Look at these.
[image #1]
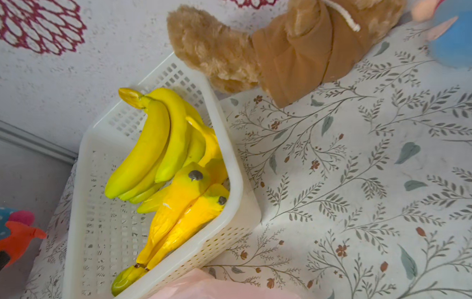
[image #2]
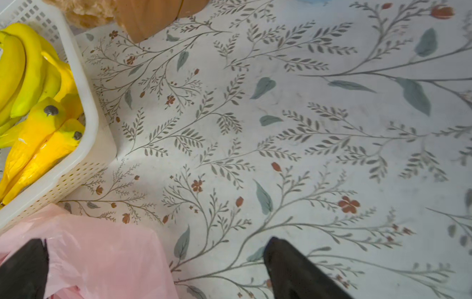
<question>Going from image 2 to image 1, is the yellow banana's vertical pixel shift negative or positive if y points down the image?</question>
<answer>Positive.</answer>
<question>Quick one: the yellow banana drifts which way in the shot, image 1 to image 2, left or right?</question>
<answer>Left.</answer>
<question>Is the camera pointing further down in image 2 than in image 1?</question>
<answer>Yes.</answer>
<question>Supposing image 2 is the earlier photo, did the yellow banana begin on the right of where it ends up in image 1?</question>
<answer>No.</answer>
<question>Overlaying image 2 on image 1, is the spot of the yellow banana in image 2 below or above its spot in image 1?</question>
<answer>Above.</answer>
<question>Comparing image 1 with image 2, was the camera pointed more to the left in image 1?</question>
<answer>Yes.</answer>
